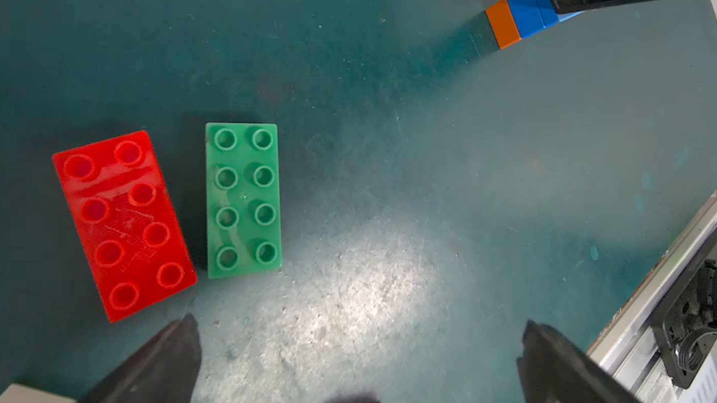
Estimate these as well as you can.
Which way would a fan aimed from the green brick @ (242, 200) at the red brick @ (125, 225) push the air, left or right as seen by the camera? Answer: left
In the camera image, which way does the gripper travel when it goes straight from the red brick @ (125, 225) over to the green brick @ (242, 200): right or left? Answer: right
